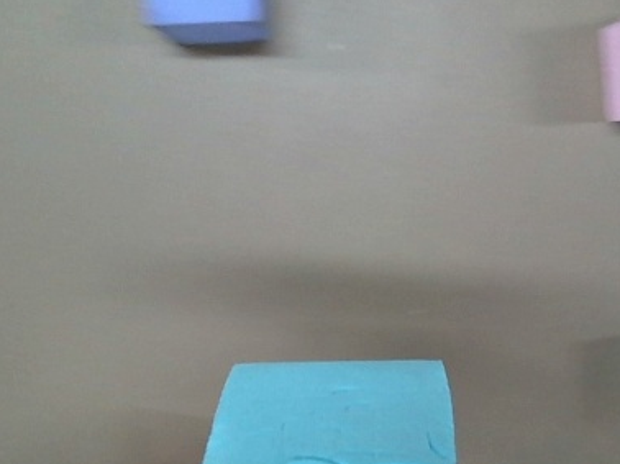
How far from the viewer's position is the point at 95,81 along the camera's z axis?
0.413m

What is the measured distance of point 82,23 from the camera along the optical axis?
16.08 inches

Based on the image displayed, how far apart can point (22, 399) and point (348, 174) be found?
0.269m

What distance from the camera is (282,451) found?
14.3 centimetres

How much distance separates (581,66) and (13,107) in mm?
360

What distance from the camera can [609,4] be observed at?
1.281 ft

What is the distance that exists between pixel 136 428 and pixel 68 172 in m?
0.178

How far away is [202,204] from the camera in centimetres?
42.1

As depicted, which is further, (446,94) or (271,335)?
(271,335)

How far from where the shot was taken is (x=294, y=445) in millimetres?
145

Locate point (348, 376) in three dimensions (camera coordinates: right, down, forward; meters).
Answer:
(0.011, 0.040, 0.175)

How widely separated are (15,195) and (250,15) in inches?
7.84

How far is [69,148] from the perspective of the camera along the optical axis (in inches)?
16.52

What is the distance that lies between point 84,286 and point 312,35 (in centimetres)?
22.0

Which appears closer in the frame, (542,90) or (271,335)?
(542,90)

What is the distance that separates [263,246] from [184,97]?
0.106 metres

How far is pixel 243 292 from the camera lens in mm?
428

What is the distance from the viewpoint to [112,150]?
41.8cm

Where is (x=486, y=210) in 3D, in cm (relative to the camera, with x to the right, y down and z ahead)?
(11.7, -1.4, 41.3)

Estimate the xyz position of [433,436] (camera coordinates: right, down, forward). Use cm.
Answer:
(2.9, 4.8, 14.4)
